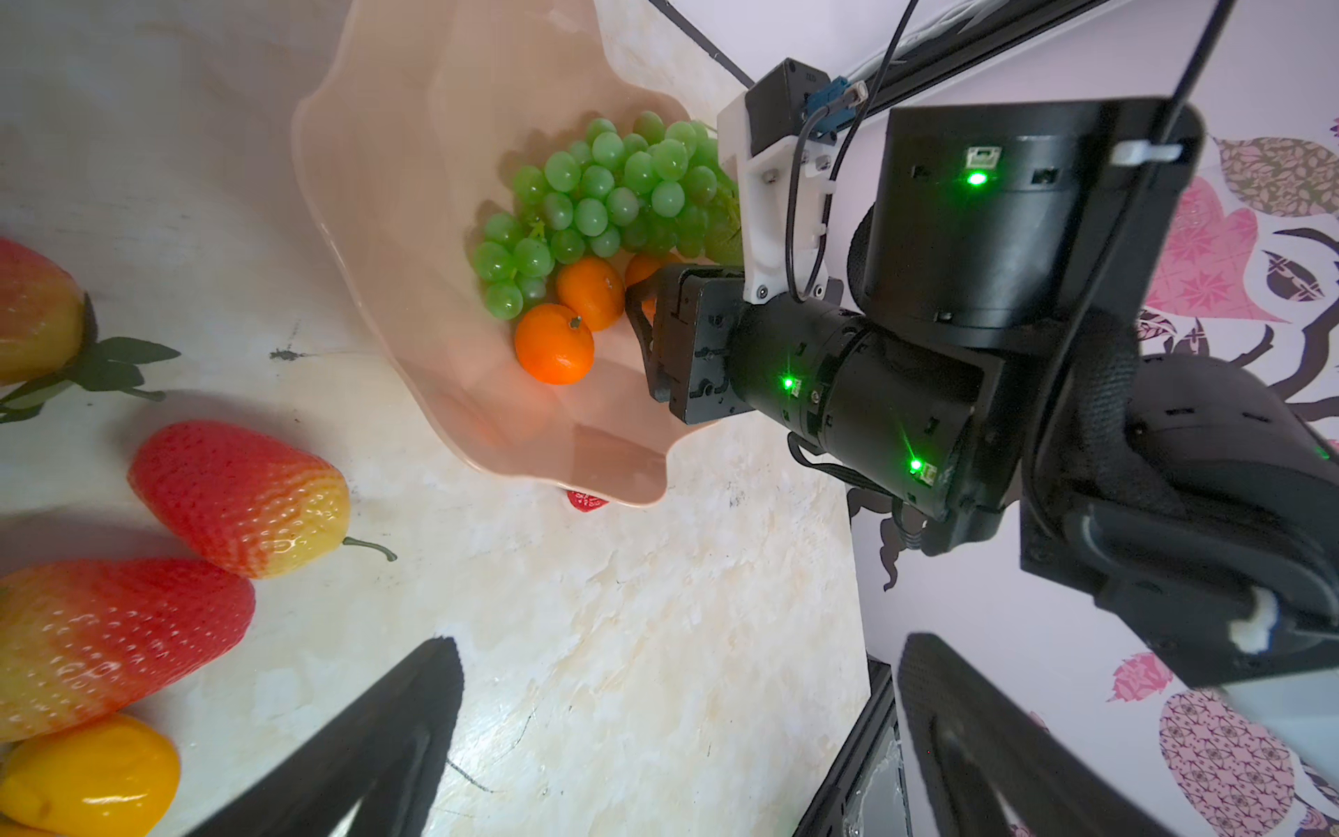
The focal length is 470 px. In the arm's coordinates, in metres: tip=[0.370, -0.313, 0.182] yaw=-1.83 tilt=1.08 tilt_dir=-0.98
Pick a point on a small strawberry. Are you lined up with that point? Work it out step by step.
Small strawberry: pixel (244, 495)
Spot straight below the gripper: (370, 597)
Offset right in the picture: about -0.051 m
Offset up in the picture: about 0.035 m
Picture right, in the arm's axes = (cos(yaw), sin(yaw)) = (cos(-1.83), sin(-1.83)) = (-0.256, -0.967)
Picture up, in the arm's axes = (-sin(yaw), cos(yaw)) = (0.967, -0.256)
Move = offset right * picture right + offset up * picture up = -0.051 * (-0.256, -0.967) + 0.035 * (0.967, -0.256) = (0.047, 0.040) m
Goal = tip + move = (0.370, -0.313) + (0.047, 0.040) = (0.417, -0.273) m
Distance to move = sqrt(0.047^2 + 0.040^2) = 0.062 m
Lined up (within 0.02 m)? 0.062 >= 0.02, so no
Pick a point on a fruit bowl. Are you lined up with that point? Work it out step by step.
Fruit bowl: pixel (457, 88)
Spot straight below the gripper: (370, 597)
Offset right in the picture: about -0.004 m
Offset up in the picture: about 0.222 m
Picture right, in the arm's axes = (cos(yaw), sin(yaw)) = (cos(-1.83), sin(-1.83)) = (-0.256, -0.967)
Picture up, in the arm's axes = (-sin(yaw), cos(yaw)) = (0.967, -0.256)
Move = offset right * picture right + offset up * picture up = -0.004 * (-0.256, -0.967) + 0.222 * (0.967, -0.256) = (0.216, -0.053) m
Goal = tip + move = (0.370, -0.313) + (0.216, -0.053) = (0.586, -0.366) m
Distance to move = sqrt(0.216^2 + (-0.053)^2) = 0.222 m
Lined up (within 0.02 m)? 0.222 >= 0.02, so no
